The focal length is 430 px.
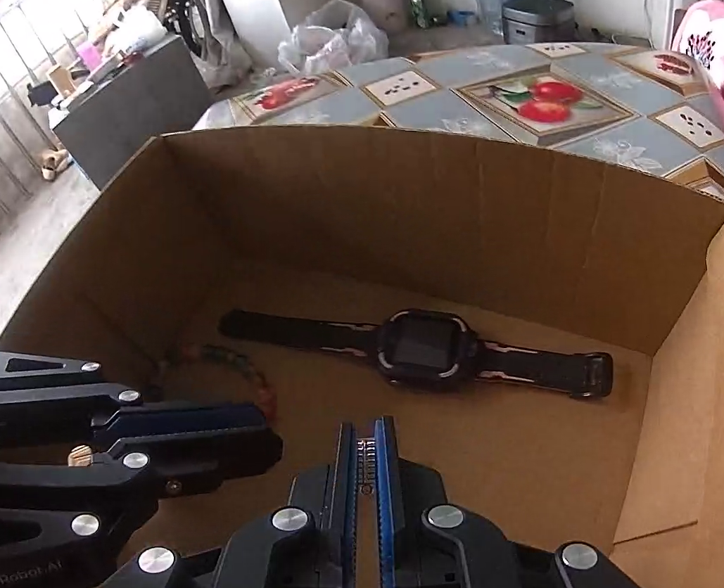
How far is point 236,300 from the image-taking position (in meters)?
0.284

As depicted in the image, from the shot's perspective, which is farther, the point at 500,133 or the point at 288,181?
the point at 500,133

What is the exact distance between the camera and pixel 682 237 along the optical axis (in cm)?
13.2

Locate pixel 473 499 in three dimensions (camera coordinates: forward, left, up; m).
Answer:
(0.178, -0.052, -0.093)

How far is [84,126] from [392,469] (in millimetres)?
1550

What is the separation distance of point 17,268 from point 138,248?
176.0 centimetres

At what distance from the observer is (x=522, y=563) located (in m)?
0.068

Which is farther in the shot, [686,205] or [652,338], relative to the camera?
[652,338]

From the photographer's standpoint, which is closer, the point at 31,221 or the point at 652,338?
the point at 652,338

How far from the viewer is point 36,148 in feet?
5.993

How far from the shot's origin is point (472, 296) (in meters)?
0.232

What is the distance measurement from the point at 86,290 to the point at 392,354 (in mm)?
171

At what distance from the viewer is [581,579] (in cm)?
5.4

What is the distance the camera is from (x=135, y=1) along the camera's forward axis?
1.336 metres

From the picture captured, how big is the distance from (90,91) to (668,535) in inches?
65.00

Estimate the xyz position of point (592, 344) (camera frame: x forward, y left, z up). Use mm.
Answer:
(207, -123, -25)

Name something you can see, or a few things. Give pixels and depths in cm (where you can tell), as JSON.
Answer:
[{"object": "fruit-print tablecloth", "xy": [543, 91], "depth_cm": 36.1}, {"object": "small toothed metal clip", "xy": [366, 460]}]

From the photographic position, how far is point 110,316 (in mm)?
223
